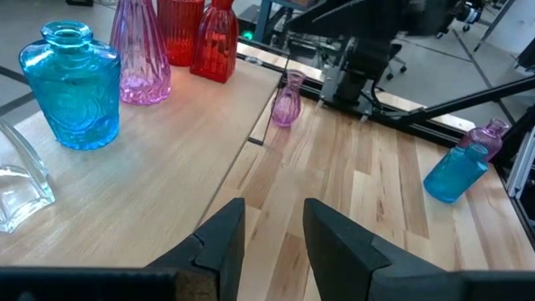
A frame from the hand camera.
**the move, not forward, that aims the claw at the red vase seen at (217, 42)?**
That's 2.2in to the left and 2.8in up.

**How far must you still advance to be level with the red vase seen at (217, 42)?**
Roughly 11.6in.

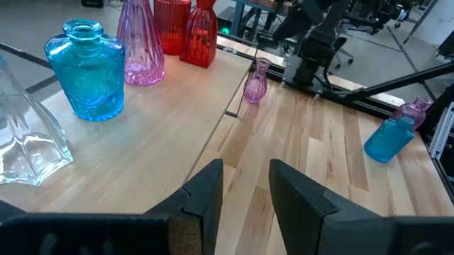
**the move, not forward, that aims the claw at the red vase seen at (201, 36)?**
That's 2.2in to the left and 2.8in up.

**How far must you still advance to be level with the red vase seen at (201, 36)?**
Roughly 11.6in.

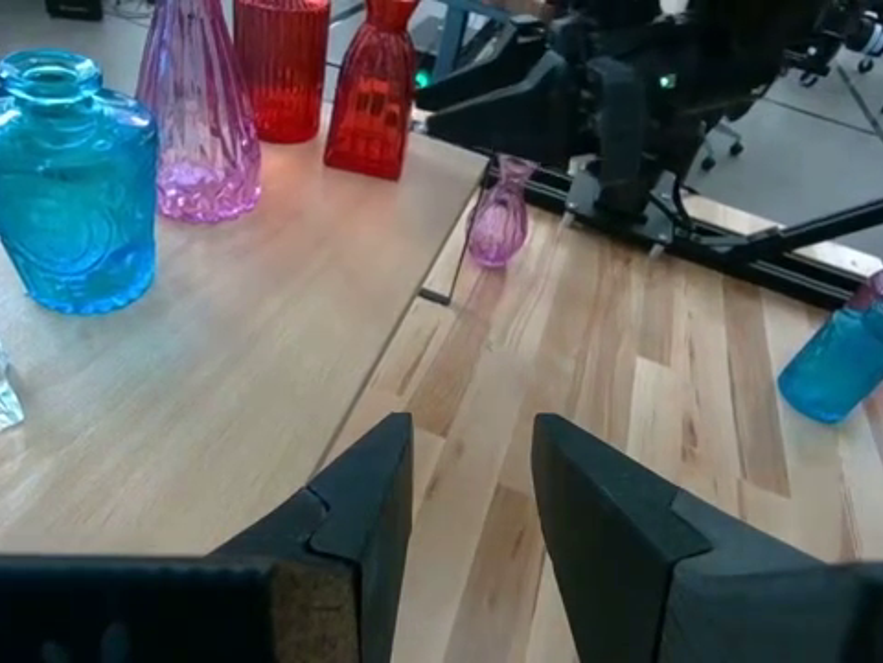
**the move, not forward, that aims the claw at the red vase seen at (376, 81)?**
That's 1.7in to the left and 3.1in up.

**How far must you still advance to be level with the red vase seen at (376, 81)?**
Roughly 11.7in.

